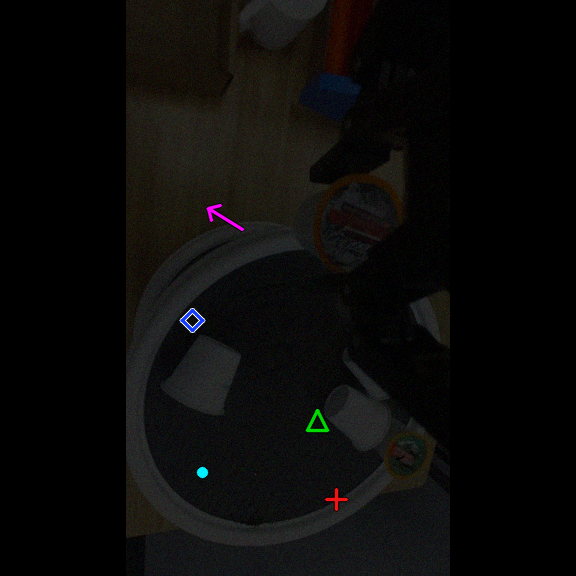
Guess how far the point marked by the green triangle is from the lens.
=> about 322 mm
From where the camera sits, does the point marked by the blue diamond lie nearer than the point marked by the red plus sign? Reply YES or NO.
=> YES
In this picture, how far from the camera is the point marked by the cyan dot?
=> about 290 mm
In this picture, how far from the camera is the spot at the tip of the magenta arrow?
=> about 414 mm
